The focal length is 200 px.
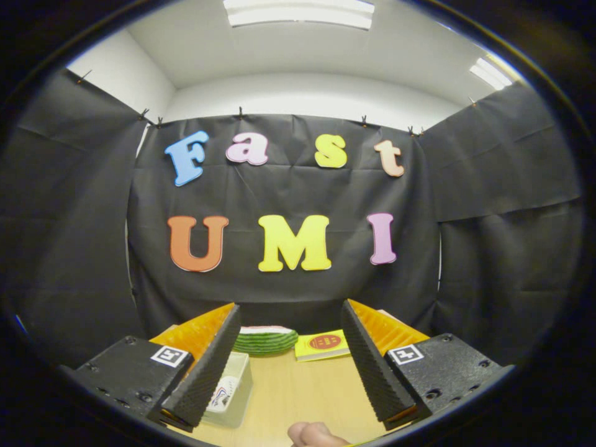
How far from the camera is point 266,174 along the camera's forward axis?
97.9cm

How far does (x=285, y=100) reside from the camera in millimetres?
1202

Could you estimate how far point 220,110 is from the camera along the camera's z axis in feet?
3.724

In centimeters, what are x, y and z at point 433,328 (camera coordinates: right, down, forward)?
(88.3, 76.0, 87.0)

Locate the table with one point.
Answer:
(303, 391)

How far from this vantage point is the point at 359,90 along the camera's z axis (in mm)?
1308

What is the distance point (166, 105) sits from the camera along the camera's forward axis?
106.6cm

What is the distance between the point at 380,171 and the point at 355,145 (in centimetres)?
23.3

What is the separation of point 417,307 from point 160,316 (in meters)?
1.465

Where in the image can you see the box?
(231,388)

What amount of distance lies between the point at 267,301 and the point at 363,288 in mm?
477

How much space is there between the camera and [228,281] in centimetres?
85.4

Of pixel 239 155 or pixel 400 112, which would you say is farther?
pixel 400 112

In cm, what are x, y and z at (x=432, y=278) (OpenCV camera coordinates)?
(83.3, 38.2, 97.9)

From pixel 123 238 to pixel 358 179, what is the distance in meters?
1.352

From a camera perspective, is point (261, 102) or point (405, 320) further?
point (261, 102)

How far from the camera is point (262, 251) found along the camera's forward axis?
905 millimetres

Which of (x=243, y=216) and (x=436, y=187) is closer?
(x=243, y=216)

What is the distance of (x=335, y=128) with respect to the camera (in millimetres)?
1107
